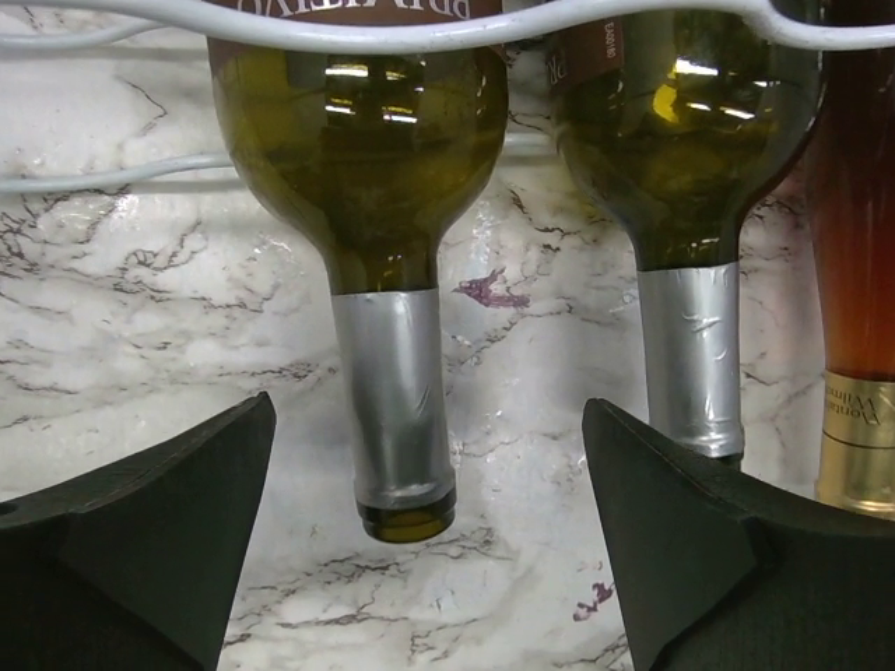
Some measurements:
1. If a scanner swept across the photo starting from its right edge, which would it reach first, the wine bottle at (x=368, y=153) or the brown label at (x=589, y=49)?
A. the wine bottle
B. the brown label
B
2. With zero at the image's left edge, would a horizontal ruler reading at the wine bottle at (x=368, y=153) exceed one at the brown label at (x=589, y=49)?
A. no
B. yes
A
